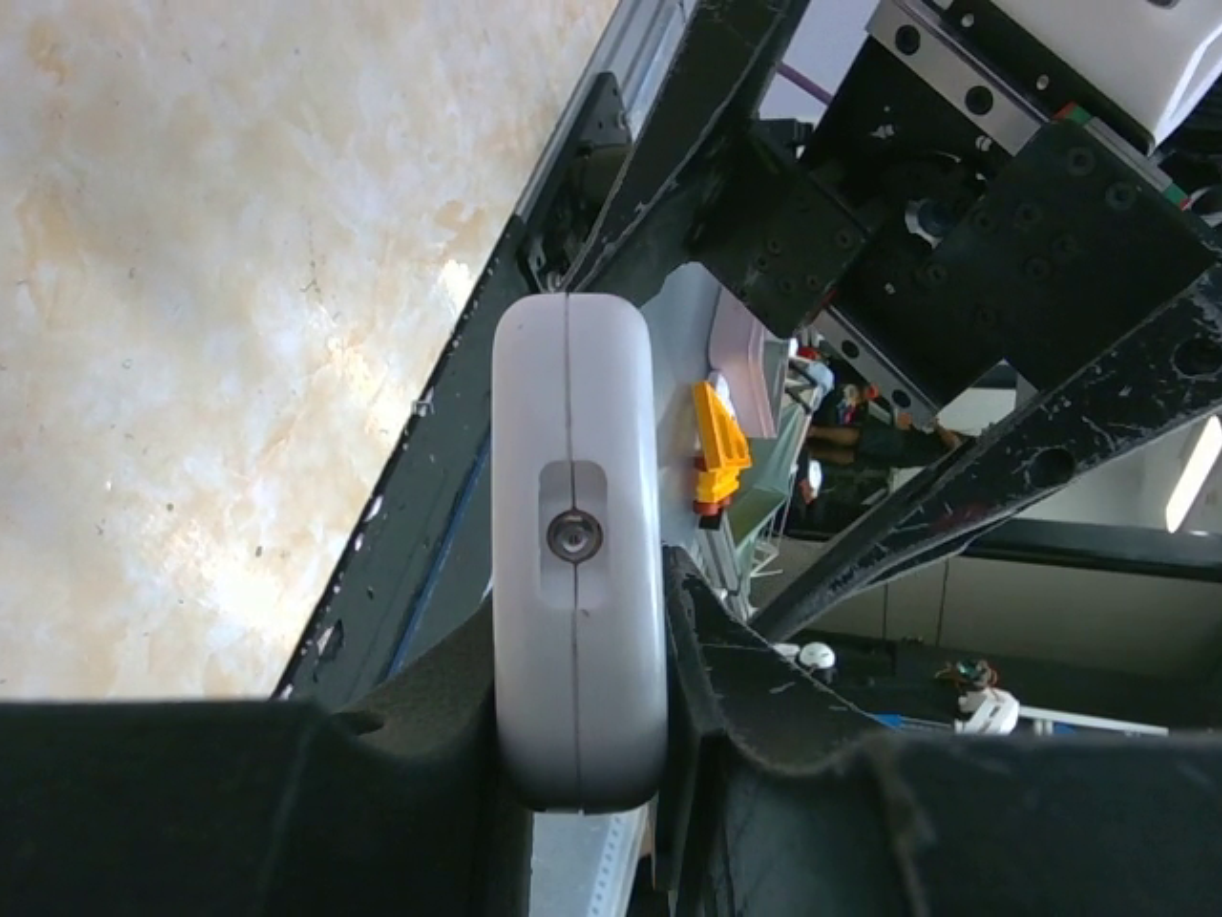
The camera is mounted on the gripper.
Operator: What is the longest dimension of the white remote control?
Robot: At full length, the white remote control measures close to 5.1cm.
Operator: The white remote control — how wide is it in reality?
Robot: The width of the white remote control is 1.6cm.
